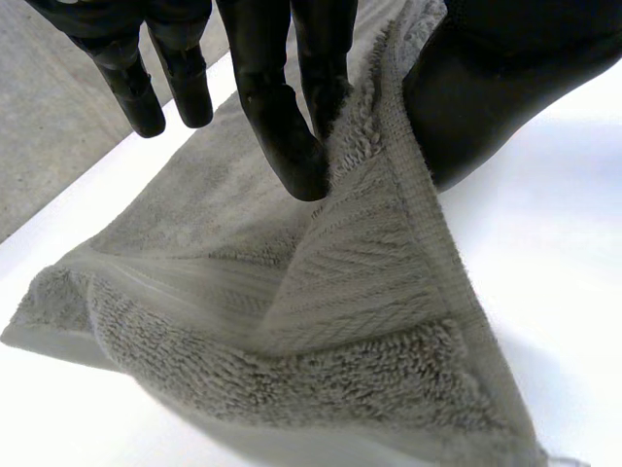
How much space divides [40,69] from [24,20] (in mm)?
63

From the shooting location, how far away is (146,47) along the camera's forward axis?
0.656 meters

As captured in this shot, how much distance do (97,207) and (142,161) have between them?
9.1cm

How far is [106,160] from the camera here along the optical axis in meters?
0.623

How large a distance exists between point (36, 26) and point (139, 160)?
25.0 cm

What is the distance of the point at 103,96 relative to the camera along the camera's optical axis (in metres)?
0.629

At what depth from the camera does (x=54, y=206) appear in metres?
0.573

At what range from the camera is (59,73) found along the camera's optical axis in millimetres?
583

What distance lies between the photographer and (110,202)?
1.576ft

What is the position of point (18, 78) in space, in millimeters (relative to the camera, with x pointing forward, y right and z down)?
(551, -427, -231)

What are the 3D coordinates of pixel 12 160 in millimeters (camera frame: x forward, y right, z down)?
(564, -448, -115)

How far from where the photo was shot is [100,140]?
64.0 cm

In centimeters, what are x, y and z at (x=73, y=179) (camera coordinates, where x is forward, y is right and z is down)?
(62.2, -39.2, -9.4)

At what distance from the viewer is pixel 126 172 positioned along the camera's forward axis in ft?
1.746

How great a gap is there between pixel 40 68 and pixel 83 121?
8.8cm

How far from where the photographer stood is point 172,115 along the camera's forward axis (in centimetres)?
62.7
